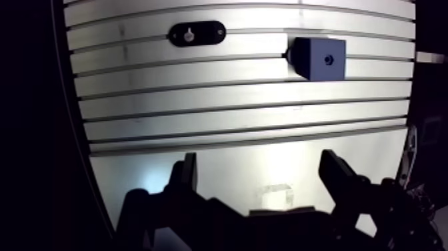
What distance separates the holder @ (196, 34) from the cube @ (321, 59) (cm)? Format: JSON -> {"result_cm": 22.6}
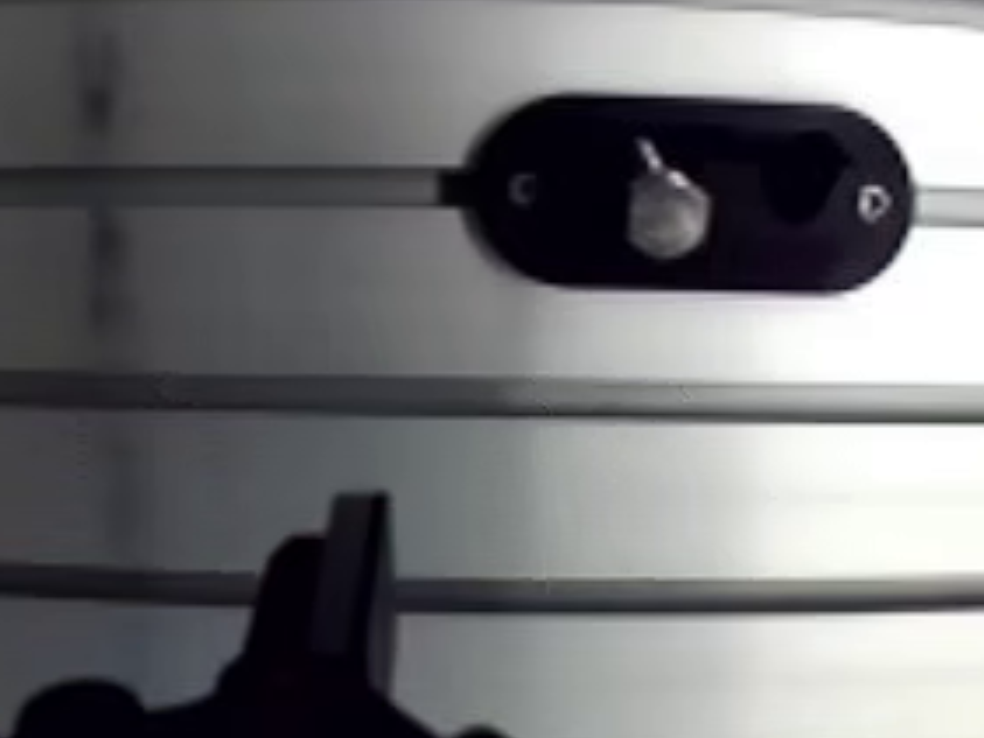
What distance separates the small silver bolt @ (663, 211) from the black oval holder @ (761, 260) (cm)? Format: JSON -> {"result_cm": 5.1}
